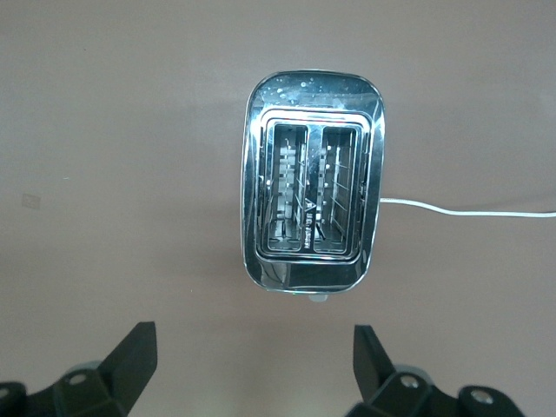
To line the gripper up with the chrome-topped toaster seen at (310,204), it needs to move 0.046 m to the right.
Ignoring sideways offset, the chrome-topped toaster seen at (310,204) is ahead of the fingertips along the tool axis by 0.212 m.
Seen from the hand camera, aiming at the chrome-topped toaster seen at (310,204) calls for a shift up.
